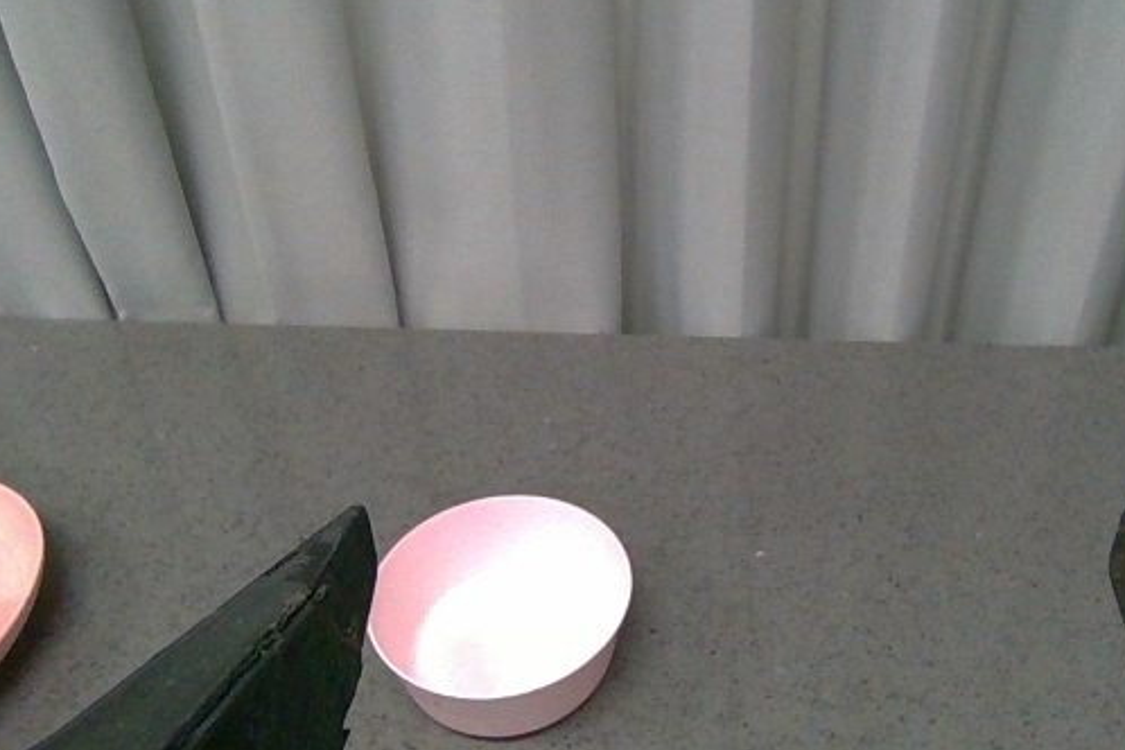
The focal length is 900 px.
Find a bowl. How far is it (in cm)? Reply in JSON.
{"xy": [498, 611], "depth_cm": 46.0}
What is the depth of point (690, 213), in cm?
65.6
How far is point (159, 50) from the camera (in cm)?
60.7
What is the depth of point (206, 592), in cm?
47.4
